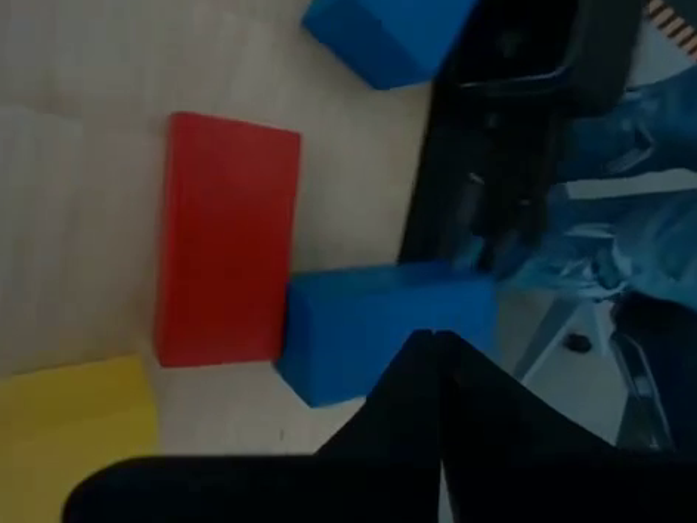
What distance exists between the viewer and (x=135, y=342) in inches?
5.19

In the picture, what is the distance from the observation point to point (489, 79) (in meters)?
0.139

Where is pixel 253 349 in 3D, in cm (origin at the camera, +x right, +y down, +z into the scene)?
(-2.5, 2.4, 13.2)

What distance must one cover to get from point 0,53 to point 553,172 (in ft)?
0.465

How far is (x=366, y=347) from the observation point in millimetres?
133

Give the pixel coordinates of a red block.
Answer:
(226, 231)

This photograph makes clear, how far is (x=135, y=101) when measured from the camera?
0.122 m

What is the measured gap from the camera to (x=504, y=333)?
45.74 inches

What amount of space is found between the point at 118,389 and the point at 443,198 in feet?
0.370

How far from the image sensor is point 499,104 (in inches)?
5.56

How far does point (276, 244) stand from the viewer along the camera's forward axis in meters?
0.131

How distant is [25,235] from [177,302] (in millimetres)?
36

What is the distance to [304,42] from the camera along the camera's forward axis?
0.454ft

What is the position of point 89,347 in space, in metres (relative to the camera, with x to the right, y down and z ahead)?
(-0.066, 0.022, 0.127)

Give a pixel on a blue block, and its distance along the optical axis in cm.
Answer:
(359, 328), 13.1 cm

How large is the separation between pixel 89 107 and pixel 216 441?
0.320 feet

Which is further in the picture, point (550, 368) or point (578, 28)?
point (550, 368)
